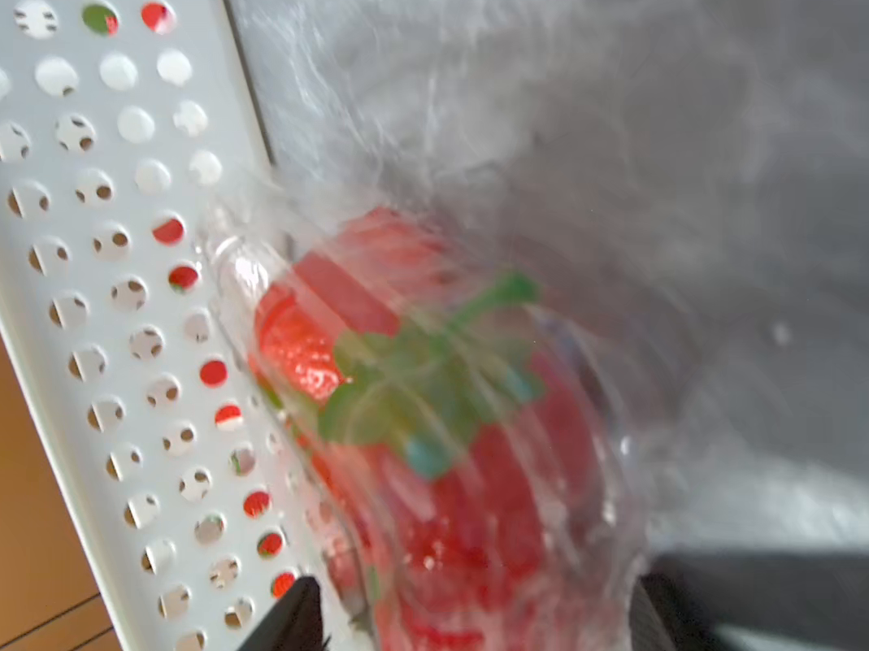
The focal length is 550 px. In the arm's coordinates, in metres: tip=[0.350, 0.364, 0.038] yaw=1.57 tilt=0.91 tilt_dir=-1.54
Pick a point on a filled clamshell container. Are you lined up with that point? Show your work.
Filled clamshell container: pixel (585, 426)
Where the gripper would land if it went straight down: (482, 607)
Gap right in the picture ~ 0.002 m
Gap up in the picture ~ 0.029 m
Picture right, in the arm's axes = (cos(yaw), sin(yaw)) = (cos(1.57), sin(1.57)) = (0.001, 1.000)
Picture up, in the arm's axes = (-sin(yaw), cos(yaw)) = (-1.000, 0.001)
Move = gap right * picture right + gap up * picture up = 0.002 * (0.001, 1.000) + 0.029 * (-1.000, 0.001) = (-0.029, 0.002) m
Goal = tip + move = (0.350, 0.364) + (-0.029, 0.002) = (0.321, 0.366) m
Length of the move = sqrt((-0.029)**2 + 0.002**2) = 0.029 m
Lined up (within 0.02 m)? 0.029 >= 0.02, so no
